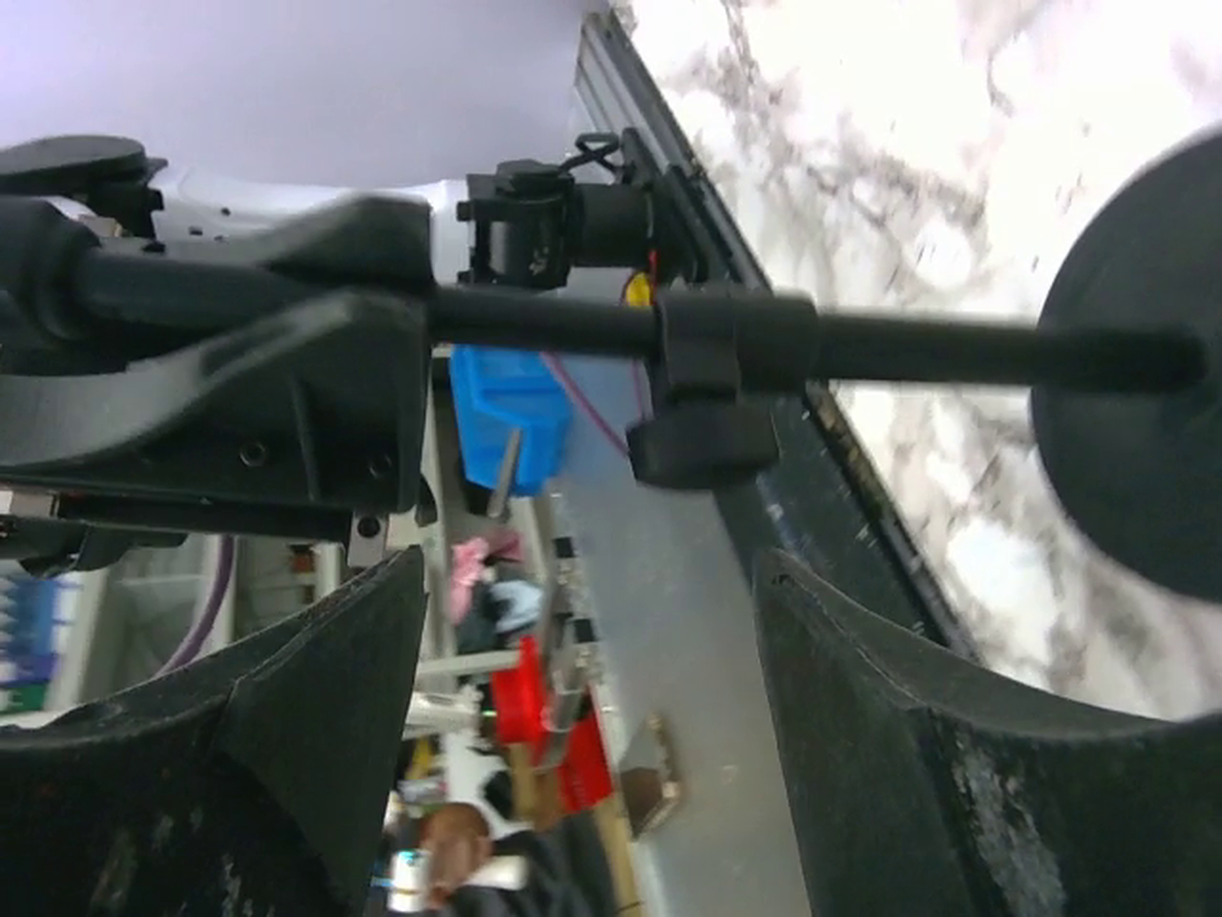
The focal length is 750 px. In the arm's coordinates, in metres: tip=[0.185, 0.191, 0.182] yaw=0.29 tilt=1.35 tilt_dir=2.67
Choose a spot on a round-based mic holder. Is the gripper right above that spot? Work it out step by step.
Round-based mic holder: at (1131, 459)
Spot straight below the gripper: (1130, 511)
Offset right in the image ≈ -0.001 m
Offset up in the image ≈ 0.014 m
Image right, in the arm's axes = (cos(yaw), sin(yaw)) = (cos(0.29), sin(0.29)) = (0.958, 0.286)
Image up, in the arm's axes = (-sin(yaw), cos(yaw)) = (-0.286, 0.958)
Move = offset right × image right + offset up × image up = -0.001 × (0.958, 0.286) + 0.014 × (-0.286, 0.958) = (-0.005, 0.013) m
Goal = tip + move = (0.185, 0.191) + (-0.005, 0.013) = (0.180, 0.204) m
Distance to move = √((-0.005)² + 0.013²) = 0.014 m
Lined up (within 0.02 m)? 0.014 < 0.02, so yes
